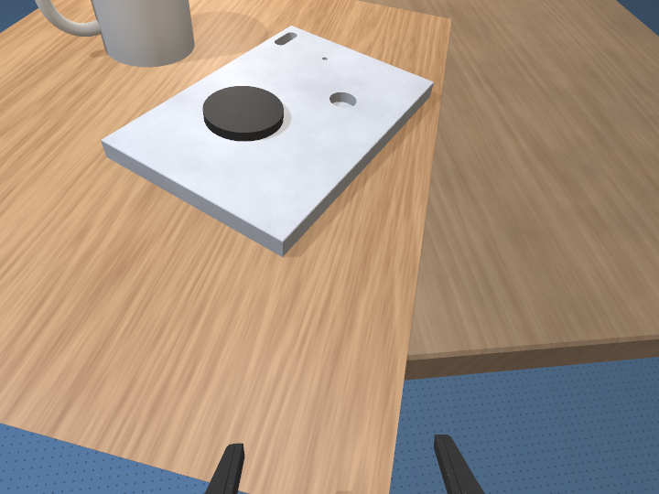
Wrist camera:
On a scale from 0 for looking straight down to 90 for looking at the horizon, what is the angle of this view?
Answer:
40 deg.
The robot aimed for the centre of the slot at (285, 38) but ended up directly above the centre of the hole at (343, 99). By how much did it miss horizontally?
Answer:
0.098 metres.
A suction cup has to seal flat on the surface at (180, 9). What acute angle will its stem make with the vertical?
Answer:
90 deg.
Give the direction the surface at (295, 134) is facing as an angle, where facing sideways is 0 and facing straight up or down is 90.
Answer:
90 deg.
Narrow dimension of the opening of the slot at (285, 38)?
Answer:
0.010 metres.
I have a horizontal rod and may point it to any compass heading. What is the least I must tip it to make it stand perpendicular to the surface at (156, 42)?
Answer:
0 deg.
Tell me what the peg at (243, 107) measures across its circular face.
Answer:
0.055 metres.
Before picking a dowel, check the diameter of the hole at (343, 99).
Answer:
0.020 metres.
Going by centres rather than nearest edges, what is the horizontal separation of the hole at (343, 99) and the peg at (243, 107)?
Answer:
0.076 metres.
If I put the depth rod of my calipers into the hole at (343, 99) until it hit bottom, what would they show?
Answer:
0.008 metres.
